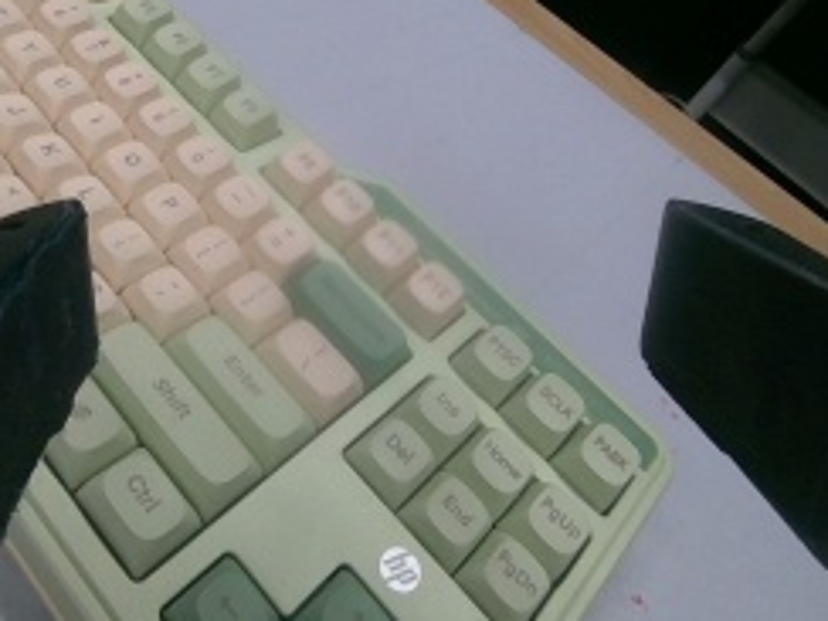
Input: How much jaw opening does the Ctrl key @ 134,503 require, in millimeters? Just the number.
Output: 18
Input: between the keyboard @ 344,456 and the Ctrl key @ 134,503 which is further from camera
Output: keyboard
